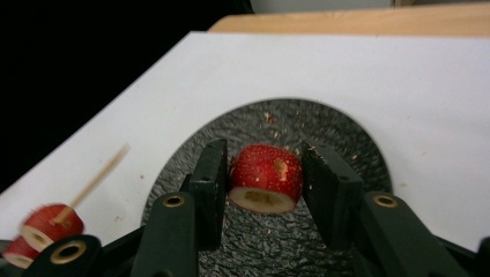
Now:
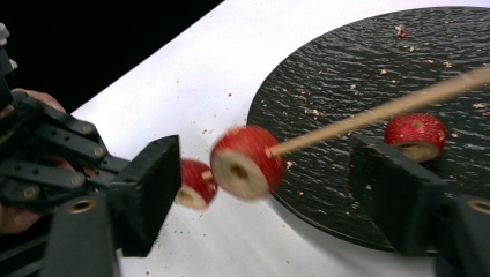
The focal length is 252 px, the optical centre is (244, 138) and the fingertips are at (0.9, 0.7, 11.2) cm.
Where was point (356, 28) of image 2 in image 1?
[238, 112]
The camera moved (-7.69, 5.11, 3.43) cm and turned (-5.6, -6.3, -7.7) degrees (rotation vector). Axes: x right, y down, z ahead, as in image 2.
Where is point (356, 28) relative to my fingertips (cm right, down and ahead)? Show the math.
In image 1: (238, 112)
Lens distortion: small
Without the rotation = (238, 112) rotated by (5.6, 6.3, 7.7) degrees = (271, 88)
Parallax in x = 271 − 356 = -85 px
Pixels from centre = 271 − 244 = 27 px
Depth = (focal length × move right − pixels from centre × move ahead) / parallax = (252 × (-7.69) − 27 × 3.43) / (-85) = (-1937.88 − 92.61) / (-85) = -2030.49 / (-85) = 23.9 cm
Right of the camera = (x − centre x) × depth / focal length = (356 − 244) × 23.9 / 252 = 10.6 cm
Down from the camera = (y − centre y) × depth / focal length = (28 − 138) × 23.9 / 252 = -10.4 cm
From the fingertips = (right, down, depth) − fingertips = (10.6, -10.4, 23.9) − (0.9, 0.7, 11.2) = (9.7, -11.1, 12.7) cm
Would the fingertips close on that exact spot? no
